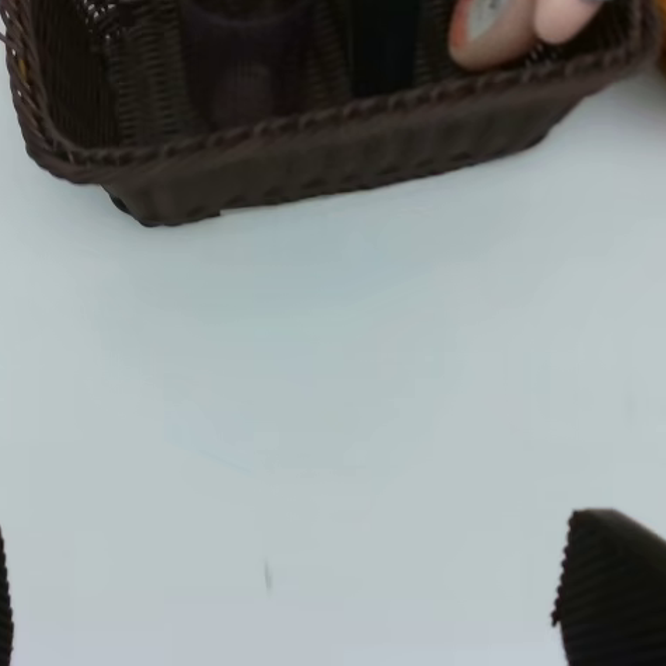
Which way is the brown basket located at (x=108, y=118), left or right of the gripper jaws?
Left.
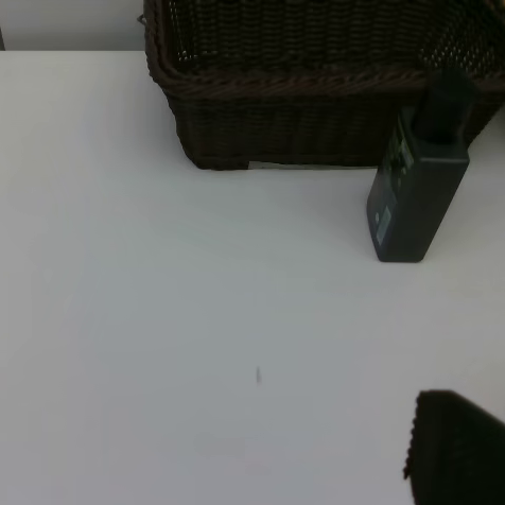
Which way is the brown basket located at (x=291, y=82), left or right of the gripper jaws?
Right.
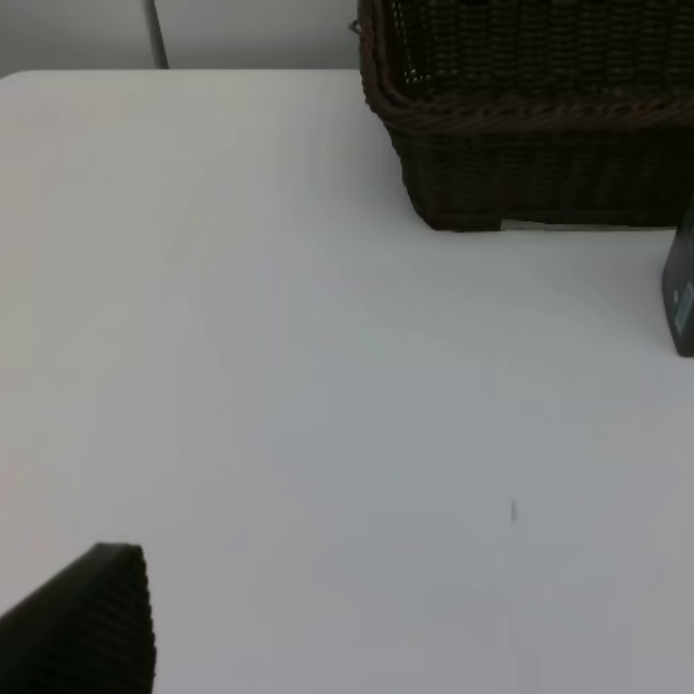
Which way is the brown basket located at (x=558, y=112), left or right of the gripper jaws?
Right.
